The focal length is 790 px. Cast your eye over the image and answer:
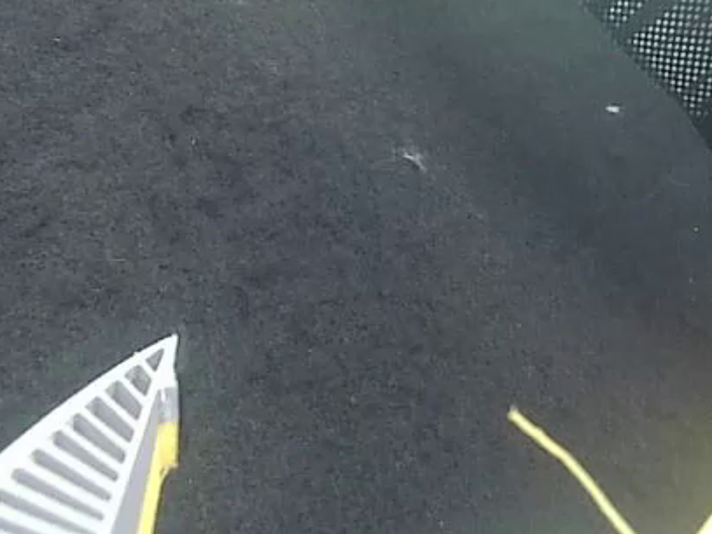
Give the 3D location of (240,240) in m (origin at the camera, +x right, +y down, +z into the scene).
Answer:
(-0.037, -0.008, 0.255)

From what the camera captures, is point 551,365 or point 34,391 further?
point 551,365

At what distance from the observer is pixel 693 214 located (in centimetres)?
41.1

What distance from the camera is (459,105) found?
14.07 inches

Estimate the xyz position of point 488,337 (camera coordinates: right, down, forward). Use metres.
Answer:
(0.047, 0.025, 0.290)

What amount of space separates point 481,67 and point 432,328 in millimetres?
161

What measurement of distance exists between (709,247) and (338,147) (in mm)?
204

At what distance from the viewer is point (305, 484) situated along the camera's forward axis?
0.720 ft

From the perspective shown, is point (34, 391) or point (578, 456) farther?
point (578, 456)

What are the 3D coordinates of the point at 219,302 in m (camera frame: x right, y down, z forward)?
(-0.041, 0.011, 0.238)

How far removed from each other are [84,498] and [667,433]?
0.267 meters

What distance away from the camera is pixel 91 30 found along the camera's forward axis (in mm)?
268

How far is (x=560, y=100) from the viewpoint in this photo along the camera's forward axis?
0.404 m

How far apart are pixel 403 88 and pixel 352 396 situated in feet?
0.506

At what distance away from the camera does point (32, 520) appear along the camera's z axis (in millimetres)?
87

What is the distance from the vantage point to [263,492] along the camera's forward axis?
212 millimetres

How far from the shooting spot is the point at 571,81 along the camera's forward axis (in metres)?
0.419

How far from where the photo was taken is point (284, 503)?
0.700 feet

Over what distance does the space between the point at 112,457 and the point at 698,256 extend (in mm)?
350

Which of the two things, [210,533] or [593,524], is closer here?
[210,533]

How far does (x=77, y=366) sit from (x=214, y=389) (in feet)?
0.127
